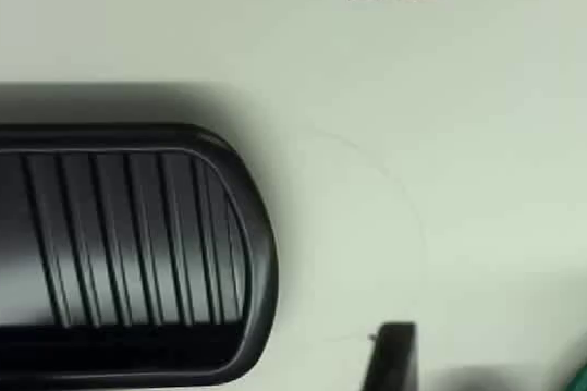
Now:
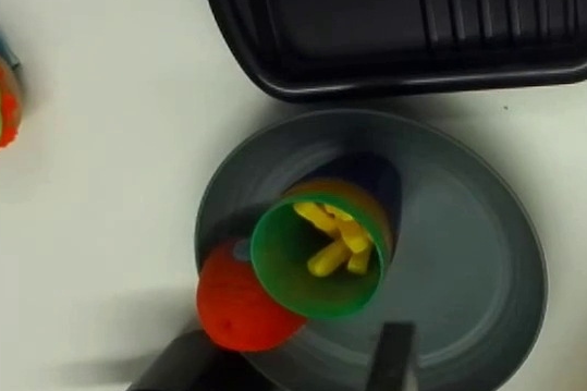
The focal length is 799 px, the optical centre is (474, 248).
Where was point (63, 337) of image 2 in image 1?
out of view
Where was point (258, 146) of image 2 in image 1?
out of view
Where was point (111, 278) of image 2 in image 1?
out of view
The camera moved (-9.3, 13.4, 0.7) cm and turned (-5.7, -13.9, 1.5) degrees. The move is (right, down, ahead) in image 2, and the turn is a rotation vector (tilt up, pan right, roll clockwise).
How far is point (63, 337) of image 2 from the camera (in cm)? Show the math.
Match in image 1: out of view, so can't triangulate
Depth ≈ 67.9 cm
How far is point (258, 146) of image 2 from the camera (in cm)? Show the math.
Match in image 1: out of view, so can't triangulate
Depth ≈ 53.3 cm
